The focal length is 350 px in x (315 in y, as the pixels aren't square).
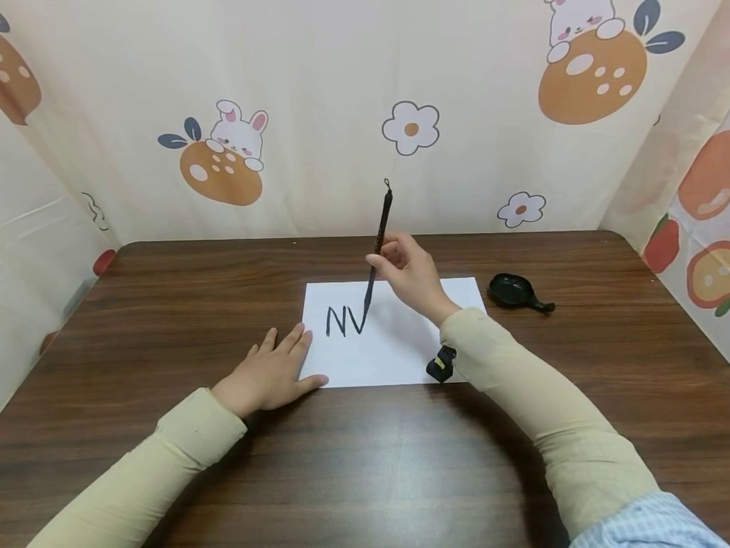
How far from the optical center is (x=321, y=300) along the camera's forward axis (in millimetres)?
592

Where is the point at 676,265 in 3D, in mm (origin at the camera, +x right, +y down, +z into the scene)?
(512, -16, 567)

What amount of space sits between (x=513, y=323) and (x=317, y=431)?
340 millimetres

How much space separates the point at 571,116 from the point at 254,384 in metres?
0.61

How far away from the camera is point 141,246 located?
708mm

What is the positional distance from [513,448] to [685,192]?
1.651 feet

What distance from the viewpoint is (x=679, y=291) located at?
0.57m

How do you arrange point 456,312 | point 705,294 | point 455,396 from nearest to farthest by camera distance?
point 456,312 < point 455,396 < point 705,294

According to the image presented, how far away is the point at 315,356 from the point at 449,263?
31.2 cm

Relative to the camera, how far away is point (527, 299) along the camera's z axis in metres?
0.57

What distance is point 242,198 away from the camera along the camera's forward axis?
624 millimetres

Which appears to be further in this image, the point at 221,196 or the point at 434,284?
the point at 221,196

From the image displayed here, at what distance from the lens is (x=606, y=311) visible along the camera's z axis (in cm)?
56.4

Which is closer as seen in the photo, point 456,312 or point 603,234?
point 456,312

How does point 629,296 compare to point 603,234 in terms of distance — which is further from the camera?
point 603,234

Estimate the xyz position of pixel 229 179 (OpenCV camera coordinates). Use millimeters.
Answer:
(-227, -176, 596)

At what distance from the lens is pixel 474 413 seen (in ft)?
1.48

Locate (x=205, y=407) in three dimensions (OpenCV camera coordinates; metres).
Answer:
(-0.159, 0.148, 0.355)

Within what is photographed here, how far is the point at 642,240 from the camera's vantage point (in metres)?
0.65

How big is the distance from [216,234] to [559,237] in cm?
68.3

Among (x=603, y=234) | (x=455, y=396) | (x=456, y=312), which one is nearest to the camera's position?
(x=456, y=312)

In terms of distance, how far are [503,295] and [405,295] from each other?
0.23 m

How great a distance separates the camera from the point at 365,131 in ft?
1.77
